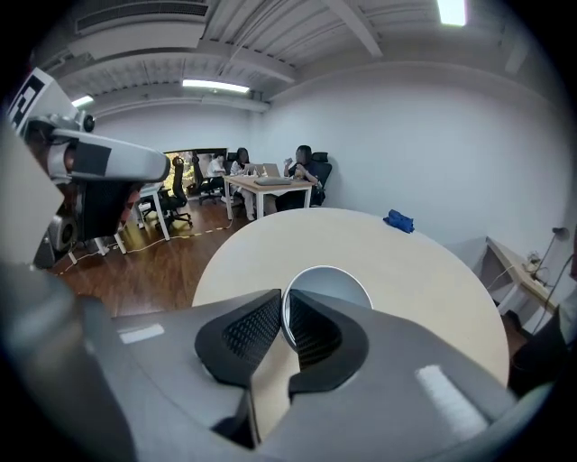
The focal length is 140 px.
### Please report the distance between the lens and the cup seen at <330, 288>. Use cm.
It's 13 centimetres away.

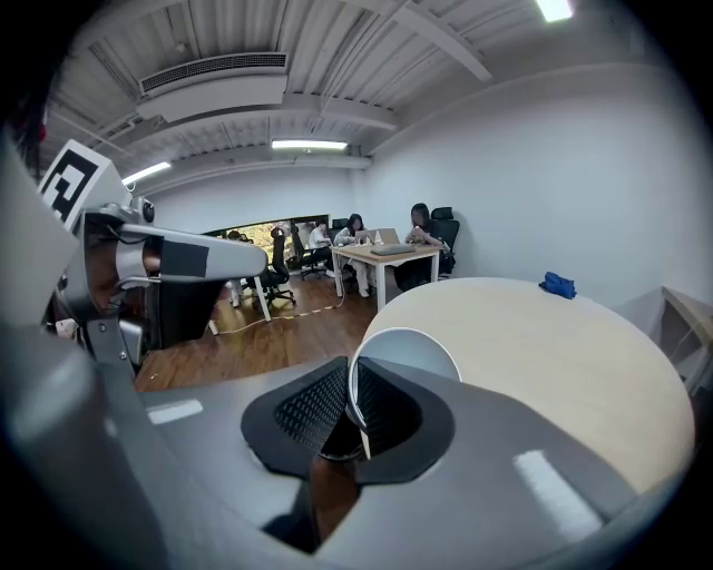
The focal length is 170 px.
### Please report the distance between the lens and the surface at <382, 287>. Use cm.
It's 129 centimetres away.

